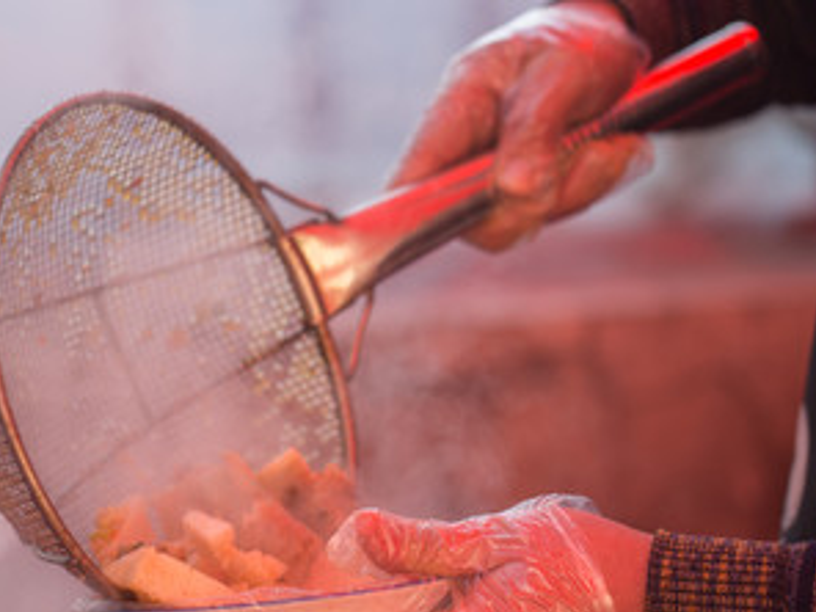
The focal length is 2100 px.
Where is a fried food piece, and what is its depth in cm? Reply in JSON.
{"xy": [164, 580], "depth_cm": 89.4}
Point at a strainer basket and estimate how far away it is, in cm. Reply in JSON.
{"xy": [191, 301], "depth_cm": 108.3}
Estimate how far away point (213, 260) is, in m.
1.081
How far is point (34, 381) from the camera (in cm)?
98.7
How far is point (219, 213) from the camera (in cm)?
107.1
